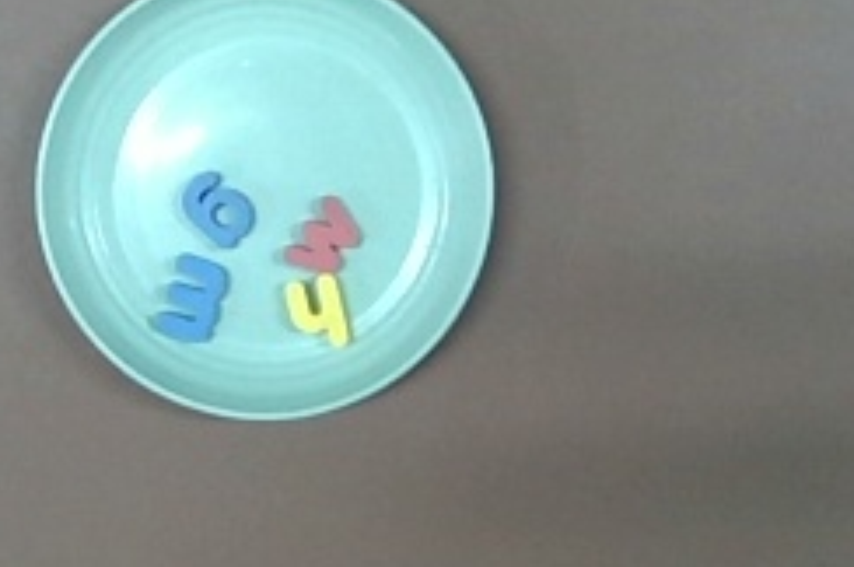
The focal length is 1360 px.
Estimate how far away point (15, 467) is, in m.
0.626
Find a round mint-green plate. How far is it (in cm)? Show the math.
Position in the image: (271, 75)
Endpoints: (36, 190), (491, 190)
Span in the image = 491 - 36 = 455 px
Physical span ≈ 19.8 cm
Depth = focal length * physical span / span in the image = 1360 * 19.8 / 455 = 59.2 cm
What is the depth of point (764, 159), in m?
0.616
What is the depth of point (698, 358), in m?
0.625
